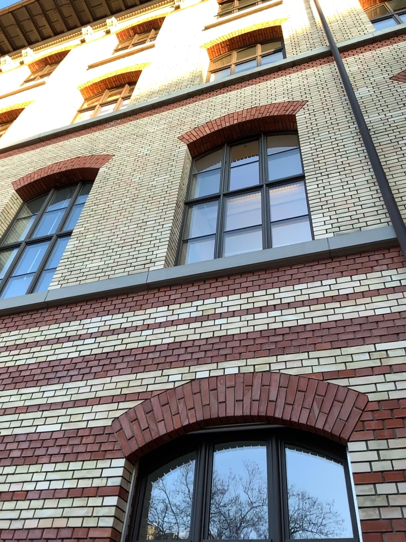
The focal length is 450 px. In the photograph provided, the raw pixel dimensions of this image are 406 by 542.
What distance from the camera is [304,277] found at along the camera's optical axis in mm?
4309

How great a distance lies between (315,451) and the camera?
3.37 metres

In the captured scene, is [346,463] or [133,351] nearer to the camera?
[346,463]

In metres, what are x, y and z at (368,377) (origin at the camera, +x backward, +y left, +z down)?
(-3.37, -1.24, 0.83)

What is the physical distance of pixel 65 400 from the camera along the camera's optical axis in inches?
164

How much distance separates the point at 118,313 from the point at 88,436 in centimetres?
138

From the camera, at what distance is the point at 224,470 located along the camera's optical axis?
4.59 meters

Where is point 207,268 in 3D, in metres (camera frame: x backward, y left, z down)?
(-4.75, -0.05, 0.03)

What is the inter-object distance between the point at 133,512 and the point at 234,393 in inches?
48.7

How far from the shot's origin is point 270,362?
3770 millimetres

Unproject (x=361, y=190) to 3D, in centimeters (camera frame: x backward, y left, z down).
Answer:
(-495, -175, -83)

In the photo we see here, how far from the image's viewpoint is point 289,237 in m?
4.86

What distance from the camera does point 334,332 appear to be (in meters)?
3.75

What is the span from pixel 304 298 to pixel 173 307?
1322mm

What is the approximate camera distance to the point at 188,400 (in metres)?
3.76

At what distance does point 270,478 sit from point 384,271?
199 centimetres

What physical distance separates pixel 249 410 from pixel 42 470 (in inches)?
70.4

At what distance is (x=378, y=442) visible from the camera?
3031mm

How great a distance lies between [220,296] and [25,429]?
218 cm
